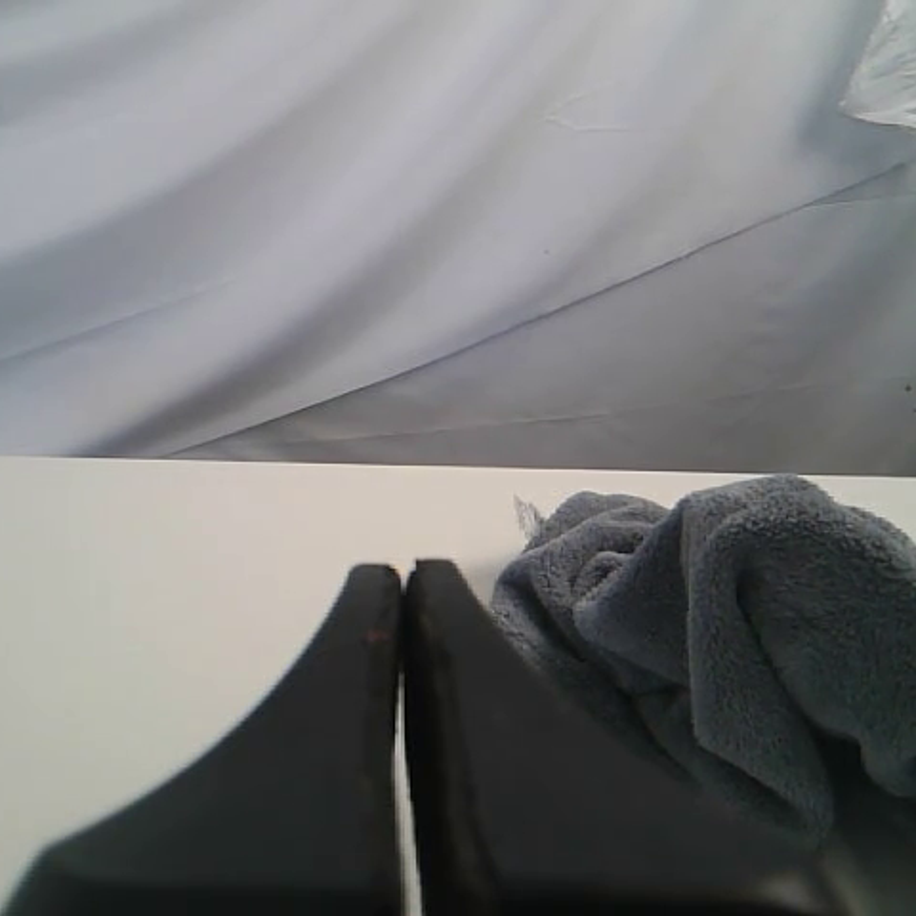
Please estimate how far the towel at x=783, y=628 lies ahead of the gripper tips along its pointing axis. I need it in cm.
~9.5 cm
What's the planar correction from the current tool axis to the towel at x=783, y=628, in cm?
right: 9.1 cm; down: 5.6 cm
